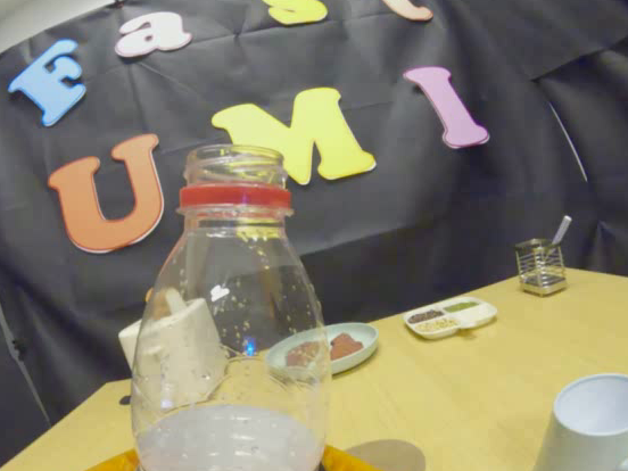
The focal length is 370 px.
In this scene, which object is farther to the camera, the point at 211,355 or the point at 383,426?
the point at 383,426

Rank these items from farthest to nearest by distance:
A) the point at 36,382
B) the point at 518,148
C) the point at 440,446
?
the point at 518,148
the point at 36,382
the point at 440,446

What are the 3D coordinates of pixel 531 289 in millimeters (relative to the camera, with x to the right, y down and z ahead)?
(452, 94, 663)

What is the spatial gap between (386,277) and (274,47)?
77.3 centimetres

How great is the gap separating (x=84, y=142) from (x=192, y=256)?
0.968 meters

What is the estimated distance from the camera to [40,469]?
11.49 inches

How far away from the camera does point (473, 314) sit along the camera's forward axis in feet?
2.020

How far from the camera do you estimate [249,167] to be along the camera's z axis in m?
0.106

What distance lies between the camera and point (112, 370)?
2.479ft

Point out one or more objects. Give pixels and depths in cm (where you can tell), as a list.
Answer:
- bottle (229, 418): 8.5 cm
- small holder (542, 265): 64.3 cm
- cup (588, 448)
- table (511, 361): 41.6 cm

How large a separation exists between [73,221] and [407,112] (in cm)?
91.4

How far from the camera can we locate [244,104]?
89.7cm

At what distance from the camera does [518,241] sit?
36.03 inches

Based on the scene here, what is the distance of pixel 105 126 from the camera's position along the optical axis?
33.39 inches

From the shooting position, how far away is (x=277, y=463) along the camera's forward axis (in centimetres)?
8.6

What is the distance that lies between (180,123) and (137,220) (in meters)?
0.307

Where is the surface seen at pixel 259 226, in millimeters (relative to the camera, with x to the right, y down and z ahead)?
(-15, -3, 106)

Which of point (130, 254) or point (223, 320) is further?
point (130, 254)
